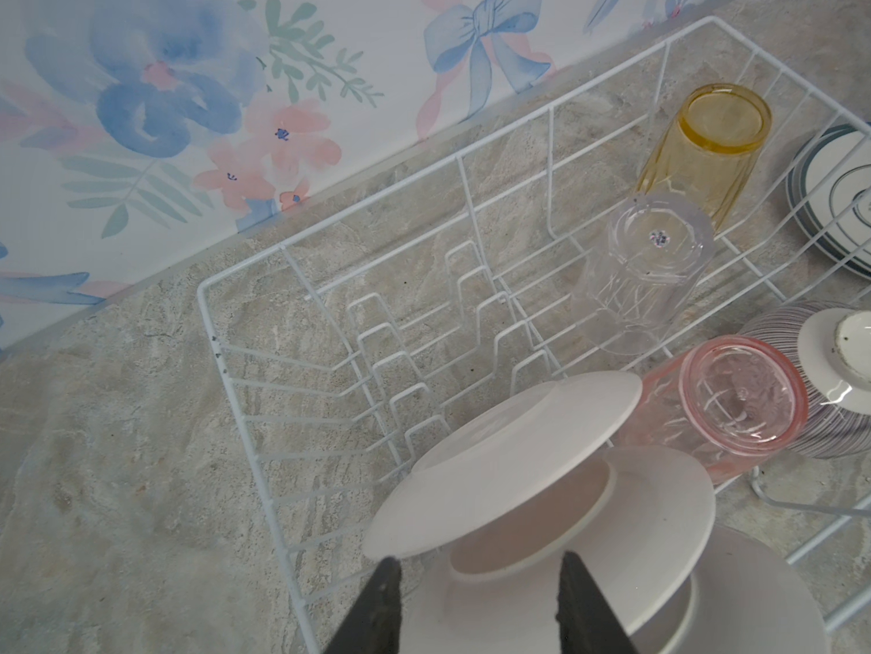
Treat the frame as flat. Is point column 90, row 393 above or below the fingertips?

above

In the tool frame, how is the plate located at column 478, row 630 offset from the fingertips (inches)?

right: 0.2, then down: 3.0, then forward: 1.3

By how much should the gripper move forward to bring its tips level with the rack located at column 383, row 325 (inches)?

11.0

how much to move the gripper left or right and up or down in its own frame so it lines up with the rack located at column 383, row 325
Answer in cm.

left: 7.9, then down: 5.3

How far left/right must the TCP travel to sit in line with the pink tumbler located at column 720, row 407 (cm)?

right: 13.6

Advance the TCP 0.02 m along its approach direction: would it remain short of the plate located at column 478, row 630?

yes

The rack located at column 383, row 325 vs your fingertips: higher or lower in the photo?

higher

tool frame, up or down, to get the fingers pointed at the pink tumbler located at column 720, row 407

down

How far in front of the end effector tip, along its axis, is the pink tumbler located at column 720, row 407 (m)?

0.111

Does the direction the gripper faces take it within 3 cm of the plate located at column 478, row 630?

no

